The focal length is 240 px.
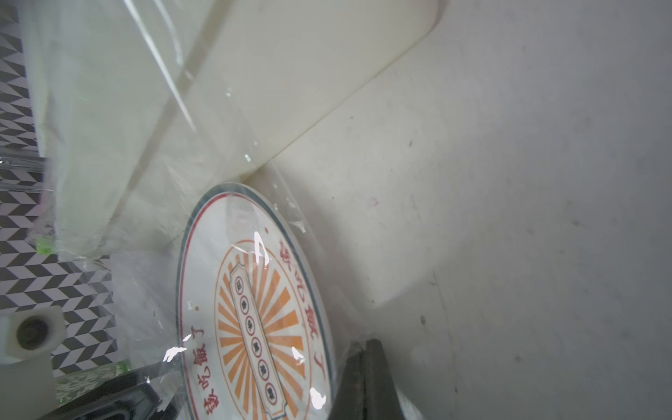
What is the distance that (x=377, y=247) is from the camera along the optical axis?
0.093 meters

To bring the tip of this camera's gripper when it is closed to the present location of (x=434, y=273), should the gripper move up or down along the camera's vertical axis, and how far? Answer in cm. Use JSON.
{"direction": "up", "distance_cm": 3.1}

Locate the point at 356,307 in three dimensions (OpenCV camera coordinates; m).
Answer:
(0.007, 0.039, 0.103)

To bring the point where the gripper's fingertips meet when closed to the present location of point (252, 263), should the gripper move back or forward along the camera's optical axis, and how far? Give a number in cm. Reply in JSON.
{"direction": "forward", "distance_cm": 4.3}

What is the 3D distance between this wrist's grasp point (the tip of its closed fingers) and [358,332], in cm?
1.1

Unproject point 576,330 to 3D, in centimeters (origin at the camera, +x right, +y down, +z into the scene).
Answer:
(6.0, 2.8, 6.0)

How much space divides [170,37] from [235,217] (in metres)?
0.093

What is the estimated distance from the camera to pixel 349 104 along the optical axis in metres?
0.093

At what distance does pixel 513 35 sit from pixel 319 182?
0.078m

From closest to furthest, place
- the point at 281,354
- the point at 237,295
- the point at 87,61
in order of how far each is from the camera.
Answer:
1. the point at 87,61
2. the point at 281,354
3. the point at 237,295

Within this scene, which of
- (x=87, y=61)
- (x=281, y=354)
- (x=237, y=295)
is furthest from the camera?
(x=237, y=295)

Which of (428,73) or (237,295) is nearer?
(428,73)

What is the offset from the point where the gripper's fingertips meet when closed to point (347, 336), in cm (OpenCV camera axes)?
(0.3, 0.1, 1.1)

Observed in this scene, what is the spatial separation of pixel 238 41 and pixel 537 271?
100mm

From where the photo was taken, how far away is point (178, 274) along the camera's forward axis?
218 millimetres

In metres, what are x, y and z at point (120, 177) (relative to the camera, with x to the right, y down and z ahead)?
(-0.119, -0.018, 0.127)

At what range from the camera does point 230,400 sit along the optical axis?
163 mm

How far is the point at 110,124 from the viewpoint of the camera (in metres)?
0.090

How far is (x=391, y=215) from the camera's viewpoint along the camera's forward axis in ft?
0.290

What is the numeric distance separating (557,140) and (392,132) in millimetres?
45

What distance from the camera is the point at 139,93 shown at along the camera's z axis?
0.257ft

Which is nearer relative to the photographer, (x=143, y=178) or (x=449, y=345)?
(x=449, y=345)

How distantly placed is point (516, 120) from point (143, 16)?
3.95 inches

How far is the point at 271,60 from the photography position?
0.072 m

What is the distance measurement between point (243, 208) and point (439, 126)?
4.16 inches

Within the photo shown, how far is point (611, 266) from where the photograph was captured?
56mm

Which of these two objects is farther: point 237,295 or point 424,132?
point 237,295
